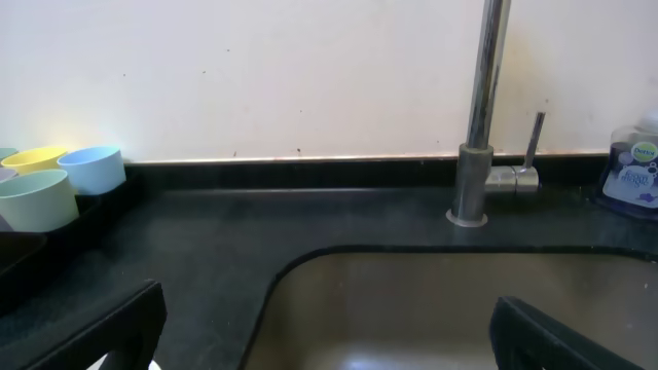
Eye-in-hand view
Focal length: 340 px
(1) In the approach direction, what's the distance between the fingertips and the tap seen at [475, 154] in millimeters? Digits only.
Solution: 302
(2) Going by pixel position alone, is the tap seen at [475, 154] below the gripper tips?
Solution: no
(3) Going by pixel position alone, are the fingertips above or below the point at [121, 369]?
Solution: above
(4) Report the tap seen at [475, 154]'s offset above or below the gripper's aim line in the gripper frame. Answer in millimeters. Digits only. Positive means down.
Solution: 77
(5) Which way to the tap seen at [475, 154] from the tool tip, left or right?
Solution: right
